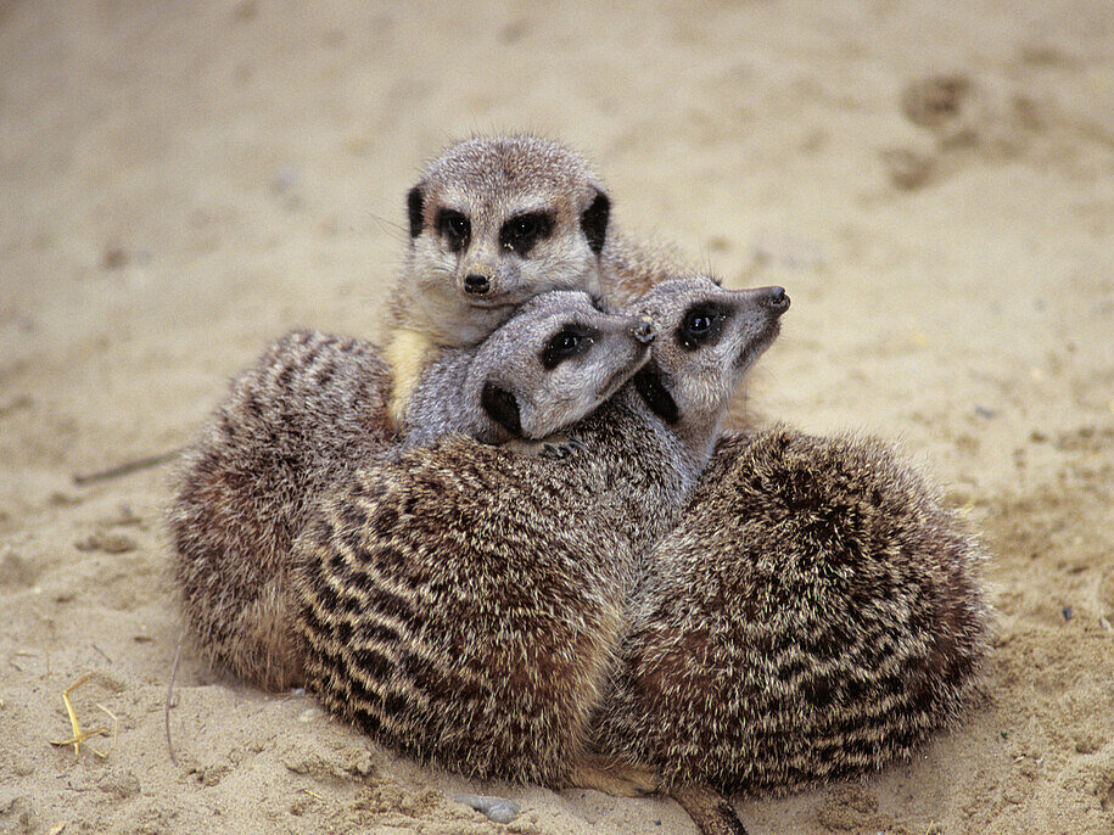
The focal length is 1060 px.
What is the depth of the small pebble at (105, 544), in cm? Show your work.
Opposite edges: (75, 542), (135, 547)
Real span ≈ 22.6 cm
Span in the image = √((135 - 75)² + (547 - 542)²) = 60 px
Distance from the camera = focal length · real span / span in the image = 1060 · 22.6 / 60 = 399.3 cm
